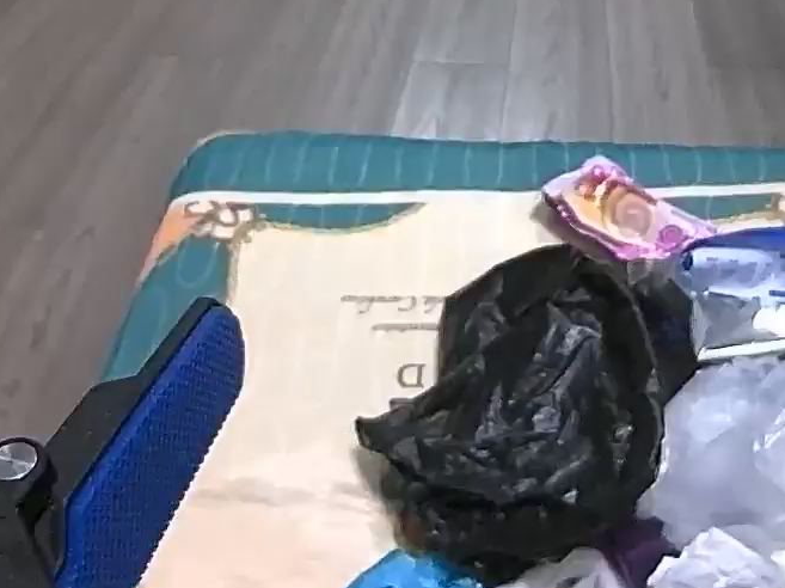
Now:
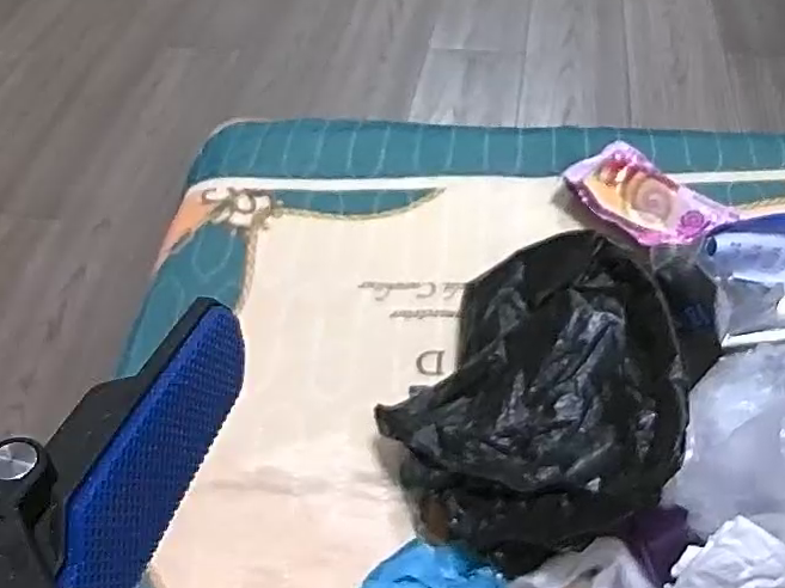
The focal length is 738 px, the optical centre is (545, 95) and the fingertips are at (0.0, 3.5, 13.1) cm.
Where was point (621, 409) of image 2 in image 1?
[598, 422]
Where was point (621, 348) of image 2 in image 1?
[598, 361]
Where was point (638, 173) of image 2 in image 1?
[617, 188]
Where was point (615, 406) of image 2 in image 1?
[592, 419]
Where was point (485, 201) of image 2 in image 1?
[465, 215]
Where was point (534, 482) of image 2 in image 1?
[512, 493]
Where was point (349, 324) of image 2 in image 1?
[330, 337]
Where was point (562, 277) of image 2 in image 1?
[540, 291]
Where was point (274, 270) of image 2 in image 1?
[256, 283]
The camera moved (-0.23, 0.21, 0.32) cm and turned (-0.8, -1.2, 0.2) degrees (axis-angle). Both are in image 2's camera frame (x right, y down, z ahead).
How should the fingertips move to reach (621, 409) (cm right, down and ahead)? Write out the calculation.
Same point in image 1: (598, 422)
Lens distortion: too large to triangulate
Estimated depth ≈ 23.1 cm
Right of the camera ≈ 2.6 cm
Down from the camera ≈ 10.6 cm
Offset = (right, down, depth) - fingertips = (2.6, 10.6, 23.1) - (0.0, 3.5, 13.1) = (2.6, 7.1, 10.0) cm
Is that point where the fingertips would close? no
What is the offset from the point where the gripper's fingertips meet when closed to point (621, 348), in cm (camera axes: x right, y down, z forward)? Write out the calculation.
Same point in image 1: (598, 361)
Lens distortion: small
Corrected for the turn = (598, 361) rotated by (0.8, 1.2, -0.2) degrees = (614, 350)
Disparity in x = 614 - 621 = -7 px, too small to triangulate
Estimated depth ≈ 25.1 cm
Right of the camera ≈ 2.7 cm
Down from the camera ≈ 9.0 cm
Offset = (right, down, depth) - fingertips = (2.7, 9.0, 25.1) - (0.0, 3.5, 13.1) = (2.7, 5.5, 12.0) cm
Is that point where the fingertips would close? no
